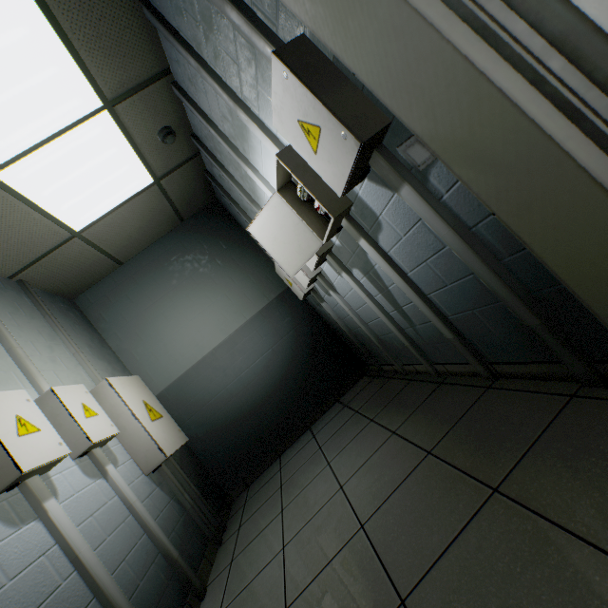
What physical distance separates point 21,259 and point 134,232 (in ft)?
3.75

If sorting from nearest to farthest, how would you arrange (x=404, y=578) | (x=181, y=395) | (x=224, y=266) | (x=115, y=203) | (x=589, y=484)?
(x=589, y=484) < (x=404, y=578) < (x=115, y=203) < (x=181, y=395) < (x=224, y=266)

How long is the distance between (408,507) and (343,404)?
2323 mm

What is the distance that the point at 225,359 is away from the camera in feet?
13.2

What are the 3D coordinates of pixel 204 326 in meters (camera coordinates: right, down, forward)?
(-1.34, 0.30, 4.10)

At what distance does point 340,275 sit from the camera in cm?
262

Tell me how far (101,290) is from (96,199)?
150cm

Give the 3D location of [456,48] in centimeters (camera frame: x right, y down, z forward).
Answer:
(28, -47, 56)

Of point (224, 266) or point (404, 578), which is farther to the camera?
point (224, 266)

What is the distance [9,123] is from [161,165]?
132 cm

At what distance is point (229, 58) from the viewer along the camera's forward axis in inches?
68.0

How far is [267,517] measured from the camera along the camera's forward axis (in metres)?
2.50

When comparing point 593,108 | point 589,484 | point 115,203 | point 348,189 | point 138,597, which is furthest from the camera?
point 115,203

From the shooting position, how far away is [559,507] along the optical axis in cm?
91

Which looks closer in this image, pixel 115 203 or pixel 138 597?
pixel 138 597

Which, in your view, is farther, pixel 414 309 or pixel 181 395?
pixel 181 395

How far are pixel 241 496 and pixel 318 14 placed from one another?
420 centimetres

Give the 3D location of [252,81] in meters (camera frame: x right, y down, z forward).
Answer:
(-0.29, -1.25, 1.70)

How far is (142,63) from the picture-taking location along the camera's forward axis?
2.34 meters

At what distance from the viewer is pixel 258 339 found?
412cm

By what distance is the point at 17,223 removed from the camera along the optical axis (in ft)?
8.69

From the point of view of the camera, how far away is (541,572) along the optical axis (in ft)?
2.66

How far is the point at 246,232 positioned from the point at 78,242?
1997mm
